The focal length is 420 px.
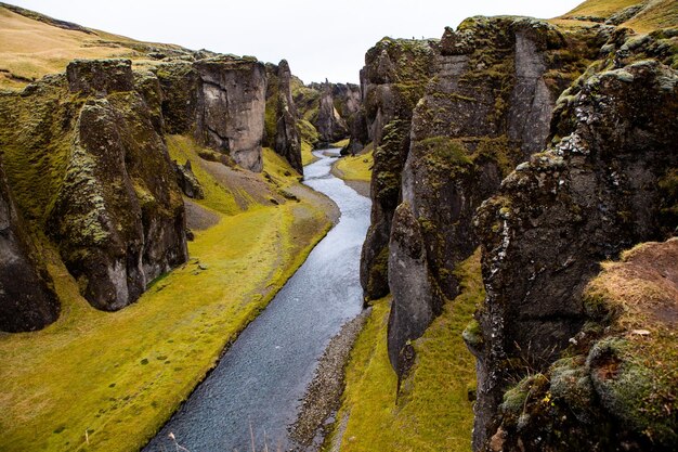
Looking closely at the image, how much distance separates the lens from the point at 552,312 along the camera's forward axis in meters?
14.3

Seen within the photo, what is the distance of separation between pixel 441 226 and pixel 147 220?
34065 mm

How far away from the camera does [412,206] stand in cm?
2997

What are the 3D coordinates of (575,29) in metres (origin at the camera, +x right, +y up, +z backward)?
(16.44, 13.62, -29.23)

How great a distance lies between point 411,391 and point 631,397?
18185mm

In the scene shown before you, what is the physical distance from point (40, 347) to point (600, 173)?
39.7 m

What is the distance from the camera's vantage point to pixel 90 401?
96.2ft

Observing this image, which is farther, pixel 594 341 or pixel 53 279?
pixel 53 279

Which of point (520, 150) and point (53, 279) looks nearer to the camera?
point (520, 150)

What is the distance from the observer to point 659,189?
13055 millimetres

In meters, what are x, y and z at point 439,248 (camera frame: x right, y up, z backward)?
(6.73, -1.53, -28.25)

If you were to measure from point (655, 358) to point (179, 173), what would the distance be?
79.0 metres

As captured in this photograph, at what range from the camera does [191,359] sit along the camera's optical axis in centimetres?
3488

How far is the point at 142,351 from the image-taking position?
35125 mm

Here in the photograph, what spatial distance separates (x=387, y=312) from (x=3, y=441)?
27414mm

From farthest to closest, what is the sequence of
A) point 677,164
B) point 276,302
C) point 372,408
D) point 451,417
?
point 276,302 → point 372,408 → point 451,417 → point 677,164

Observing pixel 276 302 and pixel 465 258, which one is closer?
pixel 465 258

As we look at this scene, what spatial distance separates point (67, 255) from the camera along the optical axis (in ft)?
134

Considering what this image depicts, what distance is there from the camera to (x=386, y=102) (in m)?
42.2

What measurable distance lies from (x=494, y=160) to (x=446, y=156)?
3.38 m

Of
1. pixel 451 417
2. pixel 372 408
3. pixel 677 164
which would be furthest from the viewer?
pixel 372 408

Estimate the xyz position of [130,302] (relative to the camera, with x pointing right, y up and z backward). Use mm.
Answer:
(-21089, -7778, -42562)

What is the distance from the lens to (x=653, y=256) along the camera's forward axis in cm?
1003
